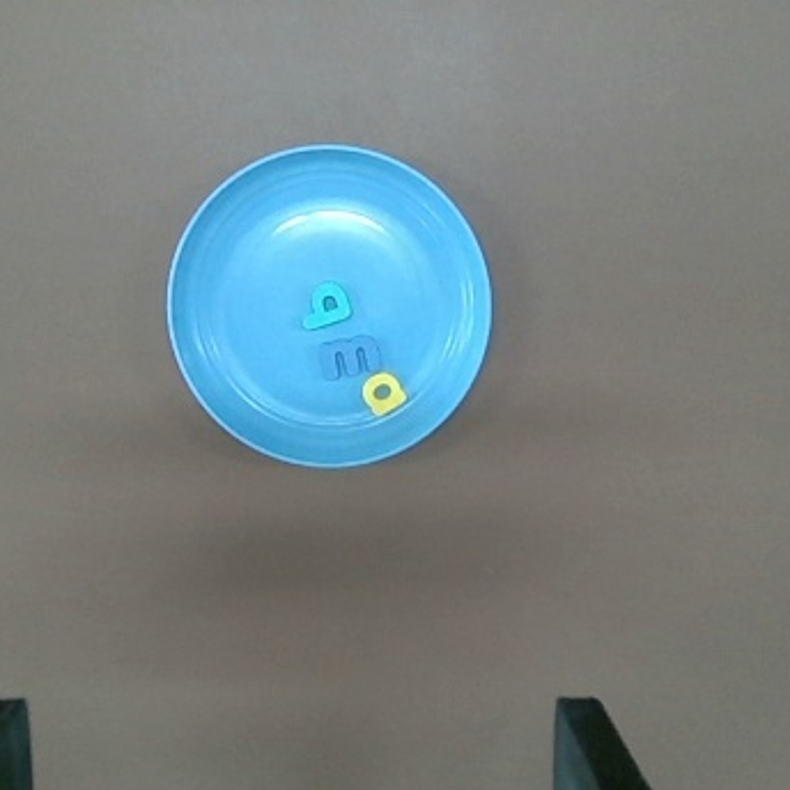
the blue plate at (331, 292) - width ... 20 centimetres.
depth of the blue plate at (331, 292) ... 55 centimetres.
